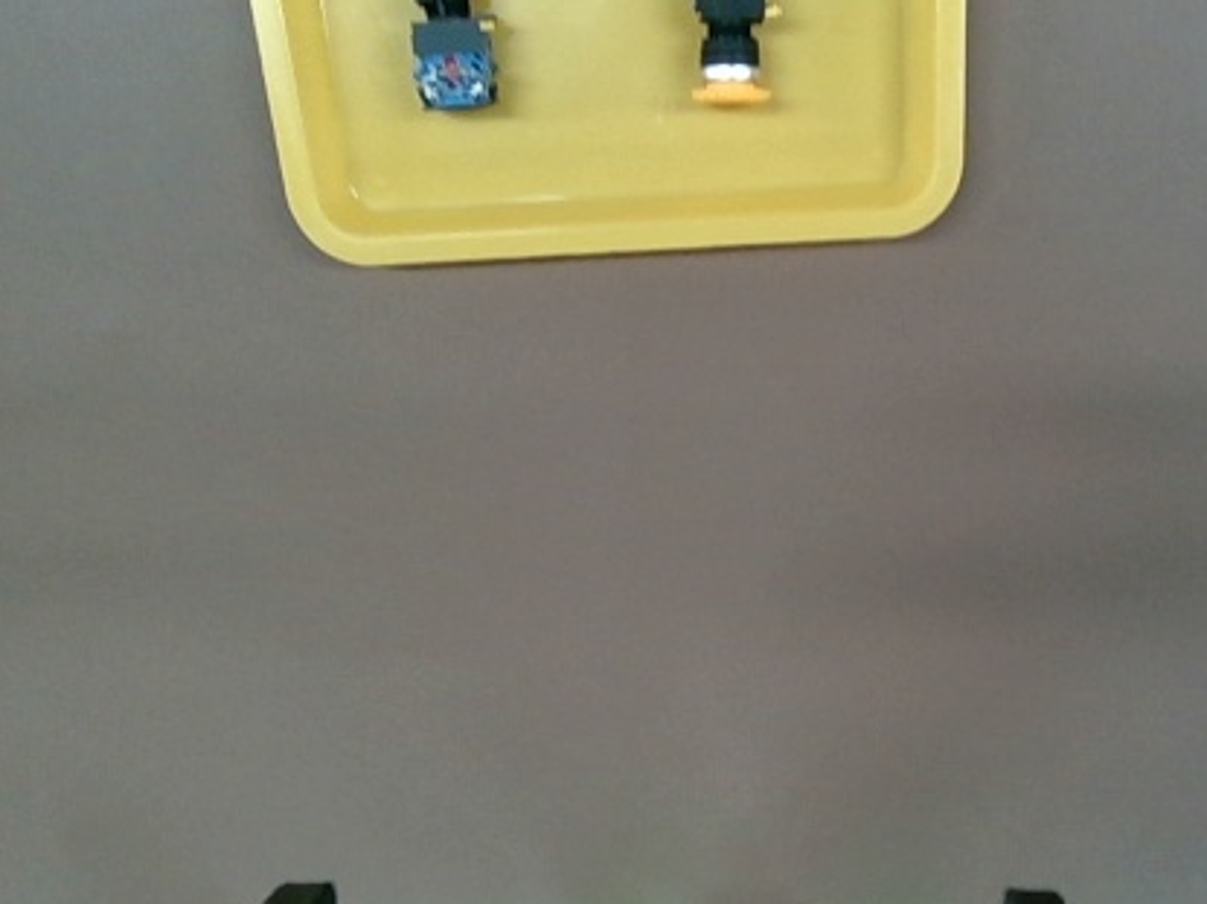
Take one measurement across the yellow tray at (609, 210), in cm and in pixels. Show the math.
Real span ≈ 33.6 cm
Edge pixels: (257, 34), (967, 34)
Apparent span = 967 - 257 = 710 px
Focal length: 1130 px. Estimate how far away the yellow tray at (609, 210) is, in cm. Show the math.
Distance from the camera = focal length × real span / apparent span = 1130 × 33.6 / 710 = 53.5 cm
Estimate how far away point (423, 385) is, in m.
0.615
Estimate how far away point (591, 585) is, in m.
0.661
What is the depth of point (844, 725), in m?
0.701
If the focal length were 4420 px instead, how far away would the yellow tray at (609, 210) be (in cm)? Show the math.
Distance from the camera = focal length × real span / apparent span = 4420 × 33.6 / 710 = 209.2 cm
